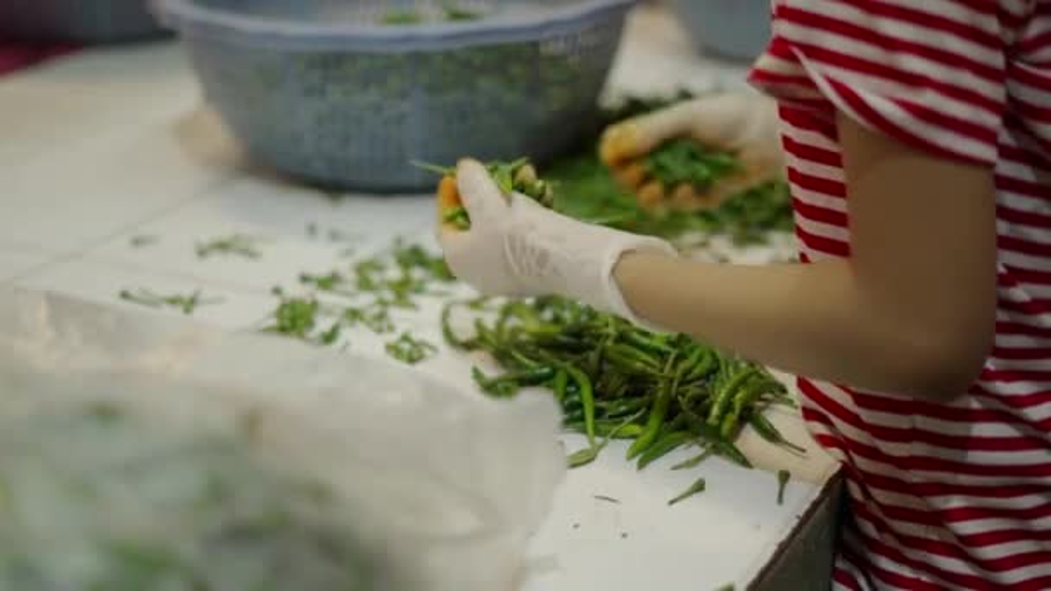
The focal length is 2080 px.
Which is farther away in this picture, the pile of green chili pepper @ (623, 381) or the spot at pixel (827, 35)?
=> the pile of green chili pepper @ (623, 381)
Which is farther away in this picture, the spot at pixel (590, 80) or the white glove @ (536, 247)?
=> the spot at pixel (590, 80)
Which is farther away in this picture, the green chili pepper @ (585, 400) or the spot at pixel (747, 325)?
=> the green chili pepper @ (585, 400)
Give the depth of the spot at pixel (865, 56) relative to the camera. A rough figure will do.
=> about 1.3 m
